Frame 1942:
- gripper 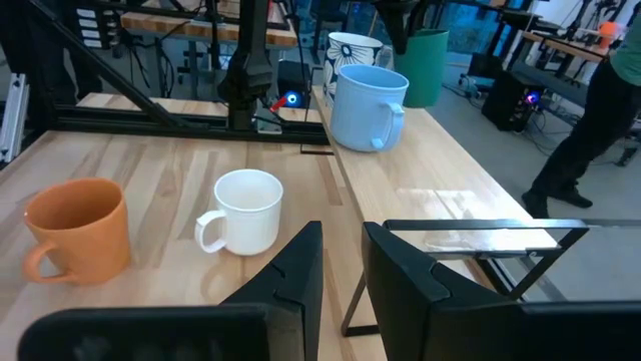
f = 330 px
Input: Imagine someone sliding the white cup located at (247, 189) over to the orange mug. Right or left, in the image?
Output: left
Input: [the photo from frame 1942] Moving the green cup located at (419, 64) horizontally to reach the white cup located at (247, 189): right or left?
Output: left
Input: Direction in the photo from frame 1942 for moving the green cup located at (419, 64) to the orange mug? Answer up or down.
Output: down
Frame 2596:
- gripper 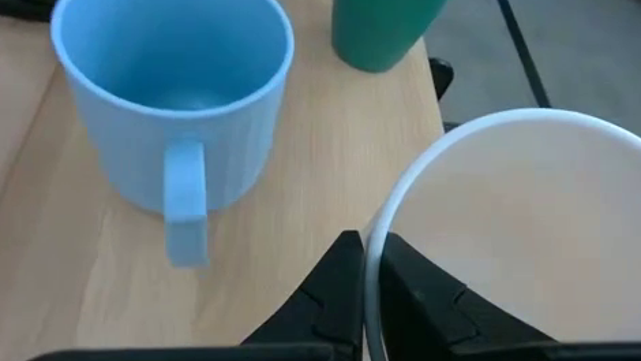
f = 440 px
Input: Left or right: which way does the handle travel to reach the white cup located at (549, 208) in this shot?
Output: right
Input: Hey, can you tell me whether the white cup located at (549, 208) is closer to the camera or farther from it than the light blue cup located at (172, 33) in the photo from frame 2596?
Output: closer
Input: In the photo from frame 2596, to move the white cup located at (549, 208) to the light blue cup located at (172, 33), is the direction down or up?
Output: up
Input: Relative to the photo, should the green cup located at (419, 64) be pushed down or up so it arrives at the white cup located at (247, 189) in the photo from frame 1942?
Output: down
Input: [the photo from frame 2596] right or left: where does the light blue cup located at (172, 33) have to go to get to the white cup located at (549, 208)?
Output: right
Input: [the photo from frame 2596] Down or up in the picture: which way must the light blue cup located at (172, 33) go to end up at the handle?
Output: down
